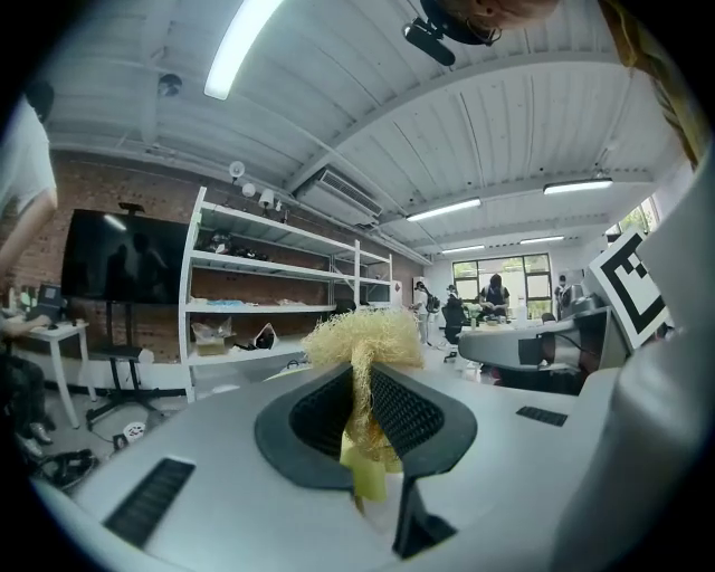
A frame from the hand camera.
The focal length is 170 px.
Input: camera to the spot at column 302, row 318 longer than camera to the spot at column 449, row 272?
[A] No
[B] Yes
Output: [A]
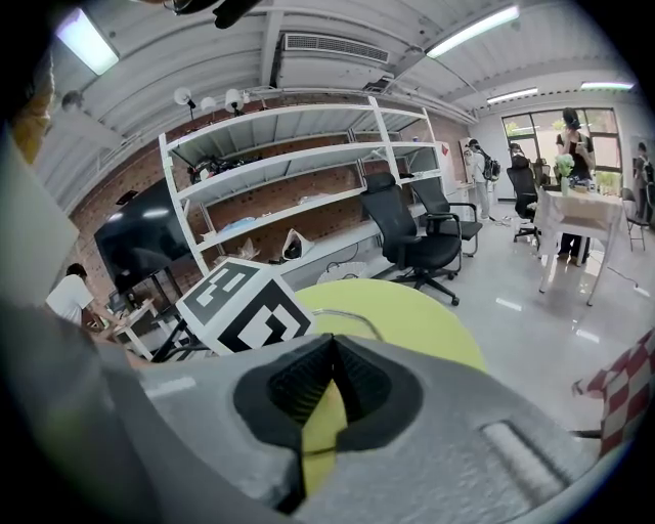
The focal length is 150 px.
Input: camera to the spot at column 249, row 126 longer than camera to the spot at column 344, row 154?
[A] Yes
[B] No
Output: [B]
